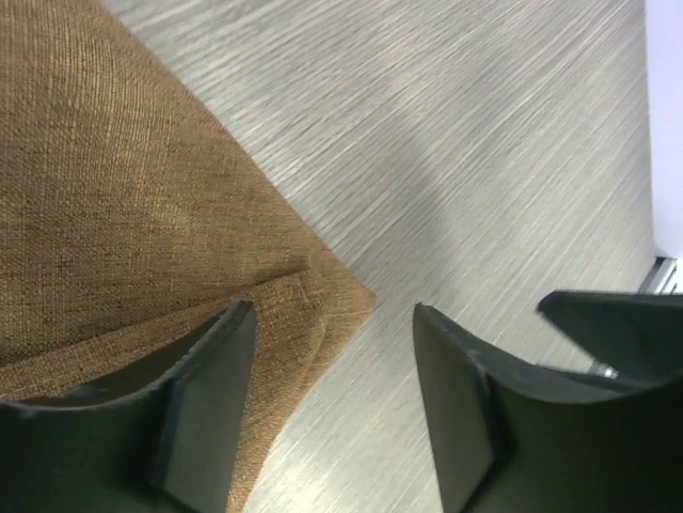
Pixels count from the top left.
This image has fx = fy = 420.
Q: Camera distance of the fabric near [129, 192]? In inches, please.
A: Depth: 4.8 inches.
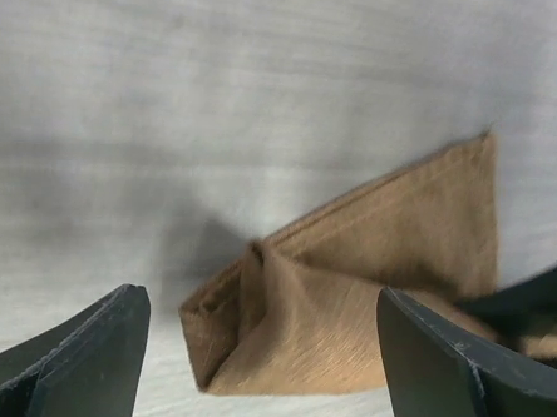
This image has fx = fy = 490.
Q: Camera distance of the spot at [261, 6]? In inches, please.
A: Depth: 7.4 inches.
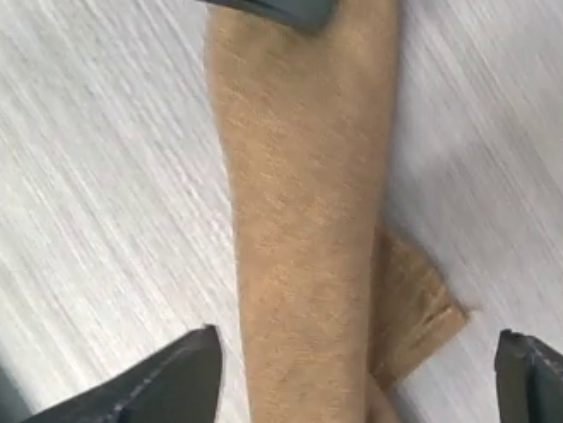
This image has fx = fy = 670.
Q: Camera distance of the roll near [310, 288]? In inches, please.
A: Depth: 9.0 inches.
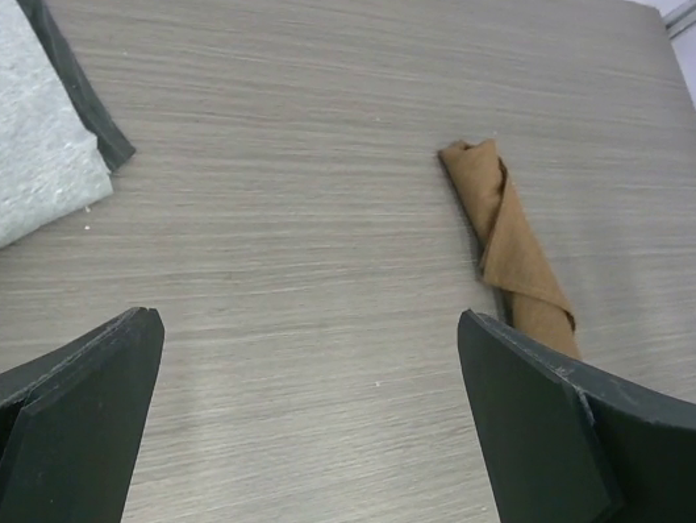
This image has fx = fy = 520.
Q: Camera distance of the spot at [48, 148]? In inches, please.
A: Depth: 13.2 inches.
